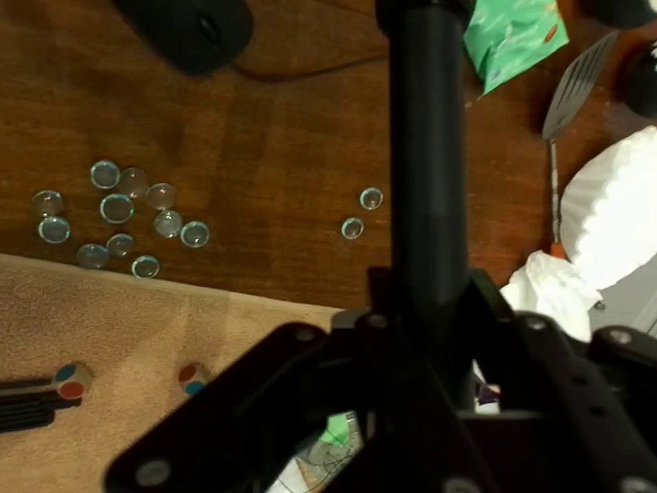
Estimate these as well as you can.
farther object (the black mouse near (192,35) | the tan cloth near (131,329)):
The tan cloth
the spot at (243,69) depth from viewpoint:
33.4 cm
d(the spot at (243,69), the black mouse near (192,35)):
4.9 cm
the spot at (454,230) camera distance:
14.8 cm
depth to the green packet near (514,41):
37.5 cm
deeper of the spot at (6,310) and the spot at (577,309):
The spot at (577,309)
depth of the spot at (484,50):
37.4 cm
